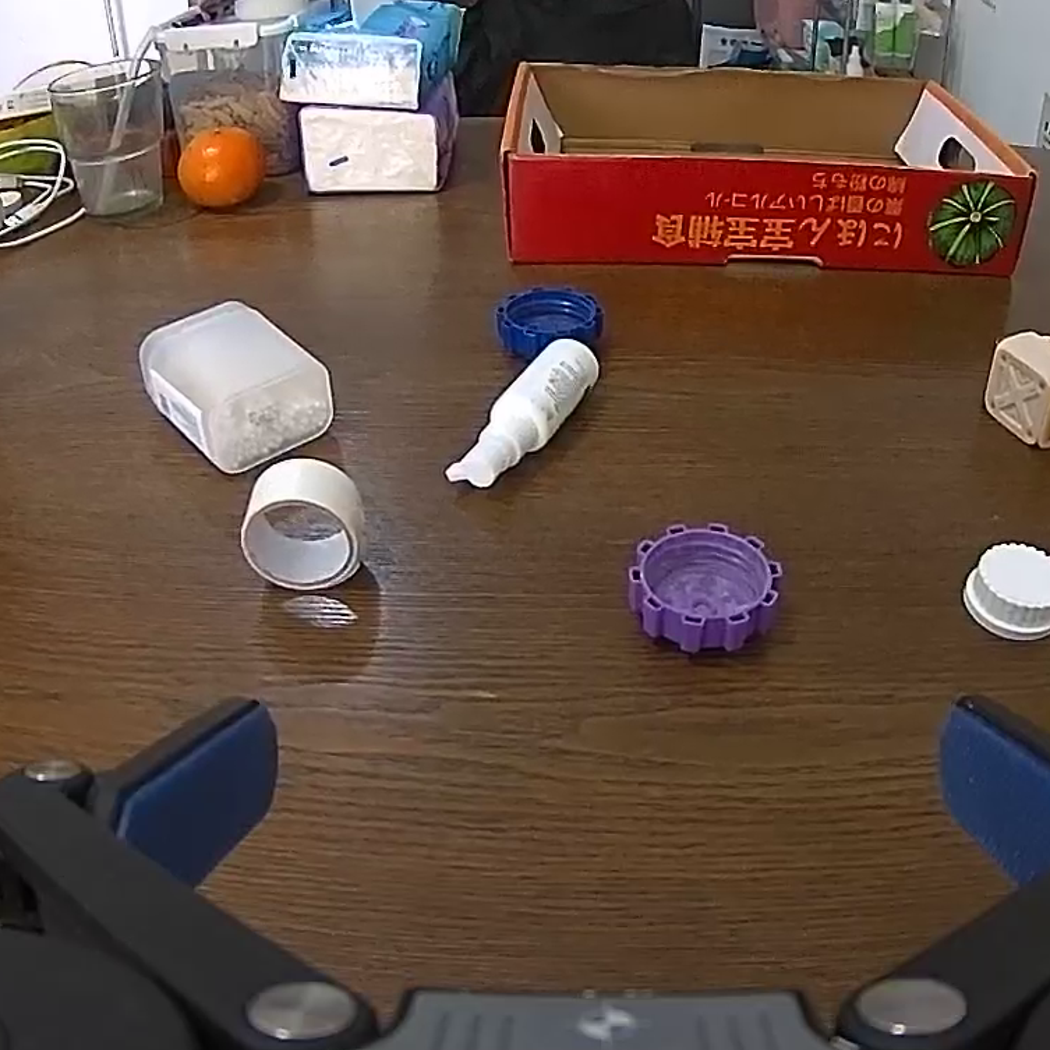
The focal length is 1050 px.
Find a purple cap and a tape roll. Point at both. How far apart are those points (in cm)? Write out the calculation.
Purple cap: at (704, 587), depth: about 38.4 cm
Tape roll: at (303, 530), depth: about 38.1 cm
Gap in the image plane: about 15.2 cm
Depth gap = 38.4 - 38.1 = 0.3 cm
Total distance = sqrt(gap in the image plane^2 + depth gap^2) = sqrt(15.2^2 + 0.3^2) = 15.2 cm
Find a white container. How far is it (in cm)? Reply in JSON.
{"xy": [240, 392], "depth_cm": 44.1}
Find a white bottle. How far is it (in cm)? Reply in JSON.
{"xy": [534, 405], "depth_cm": 45.5}
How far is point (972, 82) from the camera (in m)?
2.084
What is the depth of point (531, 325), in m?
0.549
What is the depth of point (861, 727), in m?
0.343
